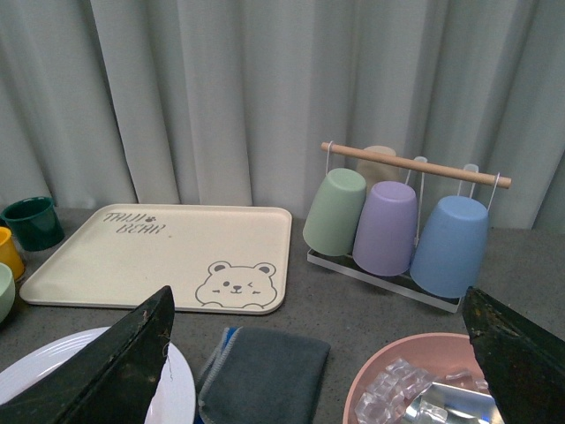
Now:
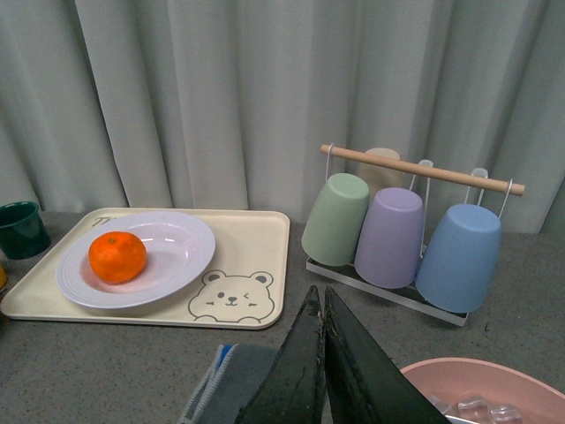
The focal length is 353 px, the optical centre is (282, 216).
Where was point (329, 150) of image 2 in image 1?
[329, 147]
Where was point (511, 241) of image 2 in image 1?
[504, 236]
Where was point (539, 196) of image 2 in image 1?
[531, 192]
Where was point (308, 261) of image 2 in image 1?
[309, 253]
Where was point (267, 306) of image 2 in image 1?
[269, 293]
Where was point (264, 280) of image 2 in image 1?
[267, 270]
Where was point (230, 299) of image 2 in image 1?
[235, 288]
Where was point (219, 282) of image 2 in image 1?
[224, 272]
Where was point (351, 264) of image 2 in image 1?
[350, 255]
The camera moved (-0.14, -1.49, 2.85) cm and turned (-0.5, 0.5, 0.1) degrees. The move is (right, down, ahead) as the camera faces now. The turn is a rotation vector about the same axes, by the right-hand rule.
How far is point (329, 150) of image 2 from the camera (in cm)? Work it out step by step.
Same point in image 1: (329, 147)
Lens distortion: small
Without the rotation = (329, 147) rotated by (0.5, -0.5, -0.1) degrees = (326, 144)
Shift in y = 144 - 150 = -6 px, too small to triangulate
Depth ~ 49.6 cm
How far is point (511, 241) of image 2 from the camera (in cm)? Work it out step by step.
Same point in image 1: (504, 236)
Lens distortion: small
Without the rotation = (504, 236) rotated by (0.5, -0.5, -0.1) degrees = (500, 232)
Shift in x = 500 - 511 = -11 px
Pixels from centre = 500 - 282 = 218 px
Depth = (focal length * move right - pixels from centre * move ahead) / shift = (353 * (-0.14) - 218 * 2.85) / (-11) = (-49.42 - 621.3) / (-11) = -670.72 / (-11) = 61.0 cm
